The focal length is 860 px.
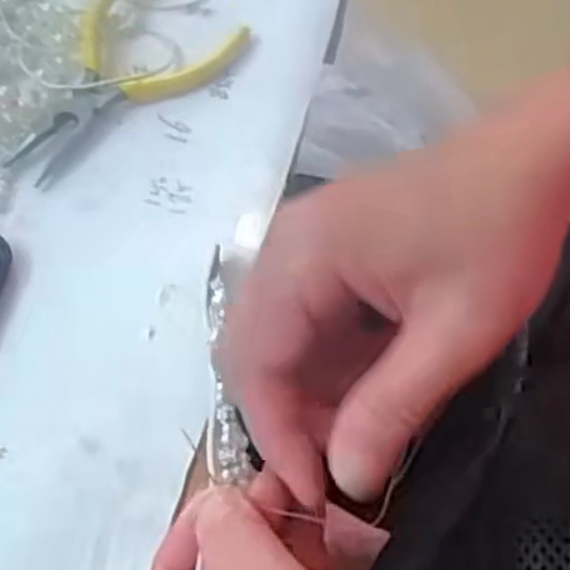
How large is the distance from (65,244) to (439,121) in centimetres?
59.6

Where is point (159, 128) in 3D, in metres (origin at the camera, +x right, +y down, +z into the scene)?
(-0.058, -0.072, 0.392)

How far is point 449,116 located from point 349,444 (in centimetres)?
68.6

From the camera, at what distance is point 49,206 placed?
372mm

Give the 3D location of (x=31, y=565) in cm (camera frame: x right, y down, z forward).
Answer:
(-8.7, 9.6, 30.0)

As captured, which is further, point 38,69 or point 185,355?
point 38,69

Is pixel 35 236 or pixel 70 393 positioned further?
pixel 35 236

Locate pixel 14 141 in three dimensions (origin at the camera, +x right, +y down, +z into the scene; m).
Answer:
(-0.122, -0.065, 0.386)

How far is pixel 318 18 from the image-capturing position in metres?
0.428

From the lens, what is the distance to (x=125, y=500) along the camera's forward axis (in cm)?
30.9

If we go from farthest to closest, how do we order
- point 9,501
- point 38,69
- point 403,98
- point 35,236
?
1. point 403,98
2. point 38,69
3. point 35,236
4. point 9,501

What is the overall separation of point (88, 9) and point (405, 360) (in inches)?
10.85

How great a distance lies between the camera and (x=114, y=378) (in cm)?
33.3

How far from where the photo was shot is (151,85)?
0.396 metres

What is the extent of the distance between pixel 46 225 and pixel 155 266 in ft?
0.175

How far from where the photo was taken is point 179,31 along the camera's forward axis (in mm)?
426

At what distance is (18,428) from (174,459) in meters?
0.061

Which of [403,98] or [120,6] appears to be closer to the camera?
[120,6]

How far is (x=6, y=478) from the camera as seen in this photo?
12.40 inches

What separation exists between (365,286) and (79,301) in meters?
0.150

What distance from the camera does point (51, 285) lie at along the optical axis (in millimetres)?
352

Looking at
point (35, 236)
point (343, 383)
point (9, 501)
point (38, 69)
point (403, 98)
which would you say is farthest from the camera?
point (403, 98)

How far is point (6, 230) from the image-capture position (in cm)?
36.4
